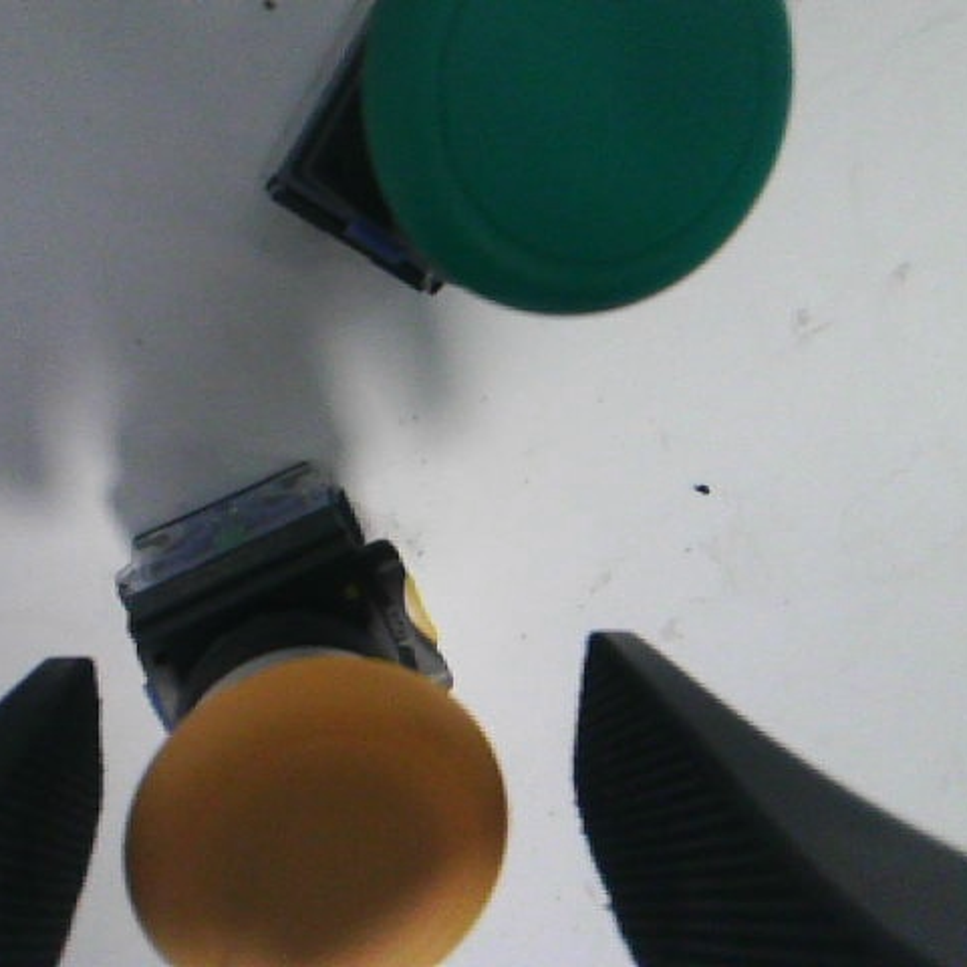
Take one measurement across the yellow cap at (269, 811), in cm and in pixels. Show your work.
Actual size ~ 3.9 cm
Edges: (131, 811), (506, 811)
Size in pixels = 506 - 131 = 375 px
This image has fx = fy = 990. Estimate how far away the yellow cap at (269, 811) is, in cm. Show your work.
Depth = focal length * actual size / size in pixels = 990 * 3.9 / 375 = 10.3 cm
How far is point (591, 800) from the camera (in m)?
0.104
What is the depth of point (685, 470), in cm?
18.7
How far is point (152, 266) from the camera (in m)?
0.162
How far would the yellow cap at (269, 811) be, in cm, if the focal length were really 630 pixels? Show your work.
Depth = focal length * actual size / size in pixels = 630 * 3.9 / 375 = 6.6 cm
